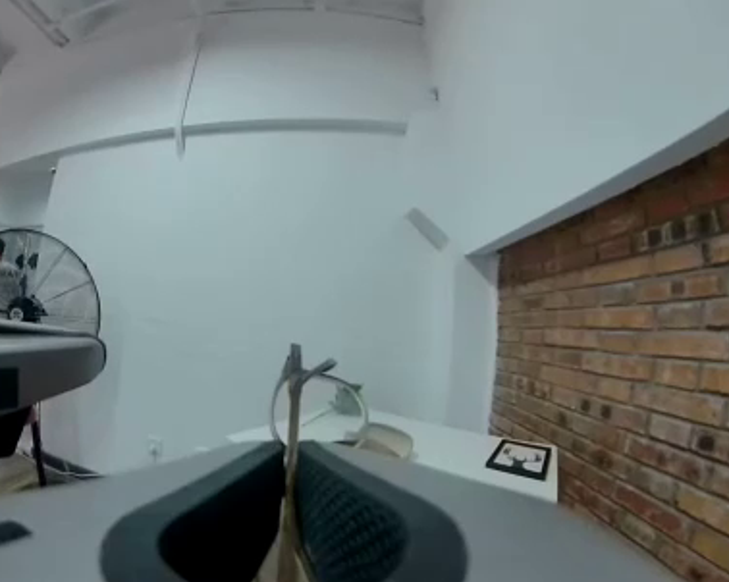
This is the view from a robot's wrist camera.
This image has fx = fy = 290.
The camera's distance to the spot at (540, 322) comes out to 1.0 m.
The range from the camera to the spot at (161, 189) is 1.3 m.
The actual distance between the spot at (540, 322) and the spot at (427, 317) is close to 0.5 m.
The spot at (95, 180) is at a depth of 1.3 m.
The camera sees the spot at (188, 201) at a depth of 1.3 m.
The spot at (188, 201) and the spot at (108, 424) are 1.4 m apart.
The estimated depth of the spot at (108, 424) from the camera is 1.1 m.
